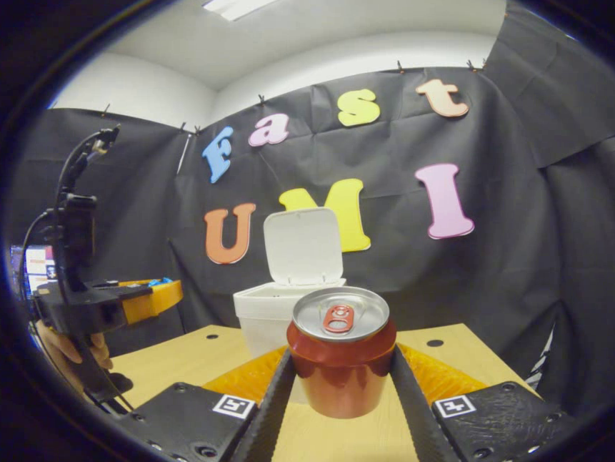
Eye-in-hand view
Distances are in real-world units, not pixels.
**Say how far the spot at pixel (379, 277) is from the spot at pixel (196, 364). No need to be exact. Don't use digits.**
Seventy-four centimetres.

**Estimate depth: the spot at pixel (379, 277). No need to be exact. Don't use digits.**
Seventy-seven centimetres.

**Work out whether the spot at pixel (239, 334) or the spot at pixel (474, 183) is the more distant one.**
The spot at pixel (239, 334).

**For the spot at pixel (258, 317) and the spot at pixel (483, 119), which is farther from the camera?**
The spot at pixel (483, 119).

**How far away does the spot at pixel (196, 364) sit from the point where this was shot? No need to be exact. Don't use digits.**
Fifty-six centimetres.

